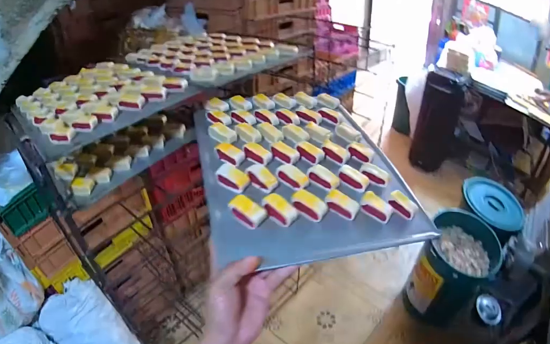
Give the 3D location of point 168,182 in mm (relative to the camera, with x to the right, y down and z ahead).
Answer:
(-425, 35, 1282)

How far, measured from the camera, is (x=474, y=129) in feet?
8.41

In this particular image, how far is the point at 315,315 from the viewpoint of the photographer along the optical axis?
159.1 cm

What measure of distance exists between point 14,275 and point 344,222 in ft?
3.39

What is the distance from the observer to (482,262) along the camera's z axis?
1.38 metres

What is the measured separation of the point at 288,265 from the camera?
410mm

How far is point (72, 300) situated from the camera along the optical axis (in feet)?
2.92

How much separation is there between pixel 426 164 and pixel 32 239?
2633mm

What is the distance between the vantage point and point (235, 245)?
41.0 centimetres

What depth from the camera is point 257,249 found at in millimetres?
411

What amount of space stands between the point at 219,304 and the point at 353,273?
1.61 m

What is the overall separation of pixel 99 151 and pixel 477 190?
1.78 metres

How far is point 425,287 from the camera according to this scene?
4.581 feet

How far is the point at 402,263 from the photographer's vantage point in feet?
6.04

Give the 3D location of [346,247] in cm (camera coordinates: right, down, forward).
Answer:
(9.8, 10.0, 43.4)

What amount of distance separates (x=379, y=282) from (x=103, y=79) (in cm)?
168.1

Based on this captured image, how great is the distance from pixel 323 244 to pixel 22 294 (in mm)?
1001

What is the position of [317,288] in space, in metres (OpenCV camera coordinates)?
(0.243, 0.628, 1.726)
